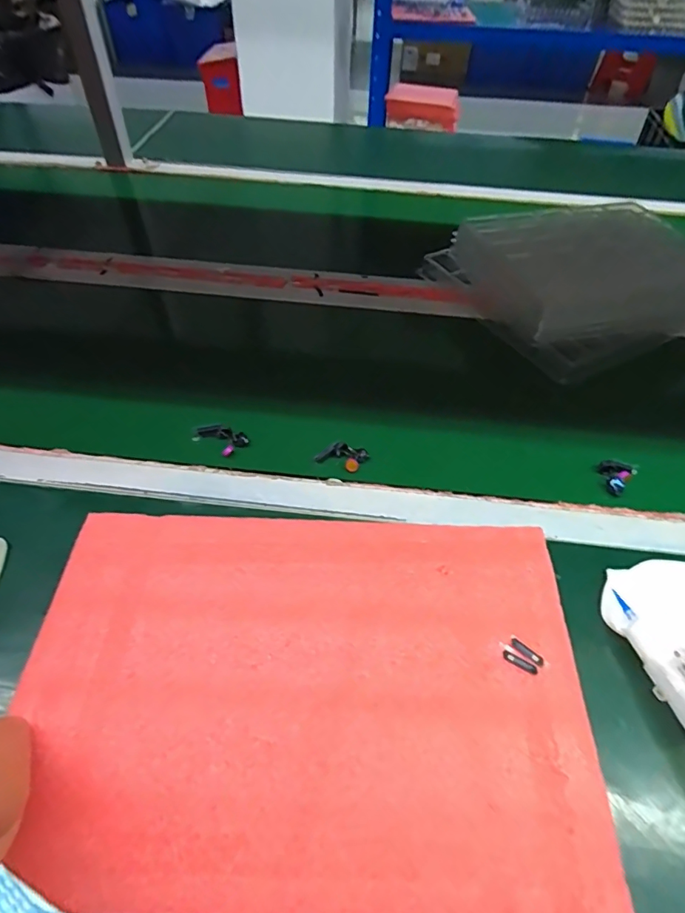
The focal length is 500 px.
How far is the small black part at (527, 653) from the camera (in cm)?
38.4
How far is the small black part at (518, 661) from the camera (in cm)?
37.9
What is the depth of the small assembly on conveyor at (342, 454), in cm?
51.7
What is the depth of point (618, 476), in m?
0.497
